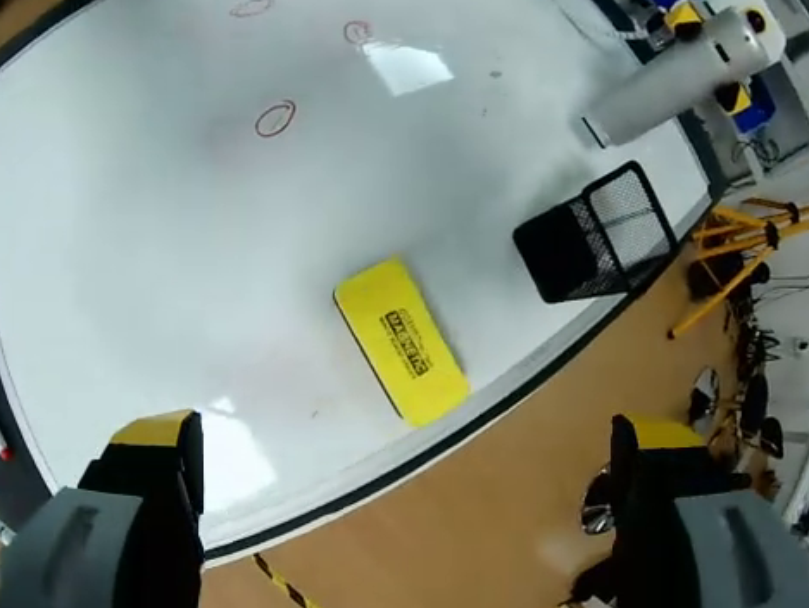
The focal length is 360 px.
Given the yellow eraser at (x=382, y=304), is the hand-drawn red circle at (x=278, y=116) down or up from it in the picture? -> up
Would you say the yellow eraser at (x=382, y=304) is narrower than 6.5 cm? -> yes
With the wrist camera held in place, toward which side should the hand-drawn red circle at (x=278, y=116) be moved to centre it horizontally in the image? -> right
